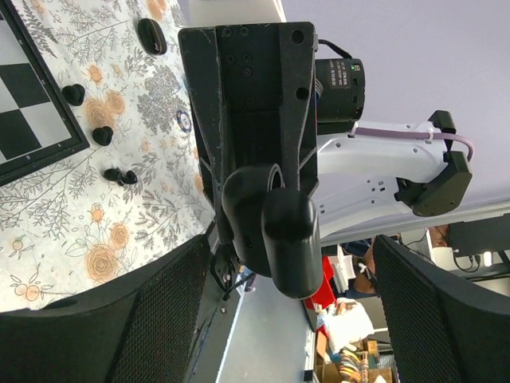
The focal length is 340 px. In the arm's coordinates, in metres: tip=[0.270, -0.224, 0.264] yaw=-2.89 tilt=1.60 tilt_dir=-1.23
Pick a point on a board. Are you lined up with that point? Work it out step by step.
Board: pixel (20, 132)
Spot straight below the gripper: (261, 245)
Error right in the image ≈ -0.037 m
Error up in the image ≈ 0.146 m
Image right, in the arm's axes = (cos(yaw), sin(yaw)) = (cos(-2.89), sin(-2.89)) = (-0.969, -0.249)
Image up, in the arm's axes = (-sin(yaw), cos(yaw)) = (0.249, -0.969)
Move = error right × image right + error up × image up = -0.037 × (-0.969, -0.249) + 0.146 × (0.249, -0.969) = (0.072, -0.132) m
New position = tip + move = (0.270, -0.224) + (0.072, -0.132) = (0.342, -0.356) m
Length of the move = √(0.072² + (-0.132)²) = 0.150 m
Lined up (within 0.02 m)? 0.150 ≥ 0.02, so no
